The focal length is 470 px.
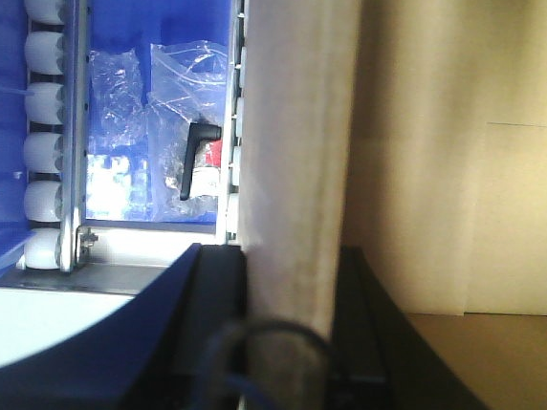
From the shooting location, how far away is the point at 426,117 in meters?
0.303

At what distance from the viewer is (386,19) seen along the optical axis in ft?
0.955

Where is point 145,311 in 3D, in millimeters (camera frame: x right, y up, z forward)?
(-23, -19, 85)

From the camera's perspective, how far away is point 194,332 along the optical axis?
3.36 inches

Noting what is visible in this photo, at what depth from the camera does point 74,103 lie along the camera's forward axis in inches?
13.86

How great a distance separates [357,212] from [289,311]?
0.773 ft

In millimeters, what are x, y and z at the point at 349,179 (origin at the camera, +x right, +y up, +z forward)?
(49, 17, 309)

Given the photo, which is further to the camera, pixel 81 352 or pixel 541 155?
pixel 541 155

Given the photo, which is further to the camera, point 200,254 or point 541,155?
point 541,155

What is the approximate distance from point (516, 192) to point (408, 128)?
8.6 cm

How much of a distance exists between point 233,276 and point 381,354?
0.112 ft

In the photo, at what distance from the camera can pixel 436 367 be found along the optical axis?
0.078 meters

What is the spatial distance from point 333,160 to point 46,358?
5.0 centimetres

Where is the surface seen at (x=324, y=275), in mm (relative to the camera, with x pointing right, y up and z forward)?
(8, -11, 78)

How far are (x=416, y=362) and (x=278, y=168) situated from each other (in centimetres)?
3.9

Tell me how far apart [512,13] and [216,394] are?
0.303 meters

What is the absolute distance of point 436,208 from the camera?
0.313 m

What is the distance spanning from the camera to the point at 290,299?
3.19 inches

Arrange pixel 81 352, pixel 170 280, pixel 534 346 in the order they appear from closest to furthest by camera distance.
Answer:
pixel 81 352 < pixel 170 280 < pixel 534 346

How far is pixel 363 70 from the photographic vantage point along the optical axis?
0.297 meters

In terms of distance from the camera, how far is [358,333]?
0.085m

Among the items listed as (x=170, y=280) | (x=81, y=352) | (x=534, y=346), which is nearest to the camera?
(x=81, y=352)

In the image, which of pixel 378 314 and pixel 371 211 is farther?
pixel 371 211
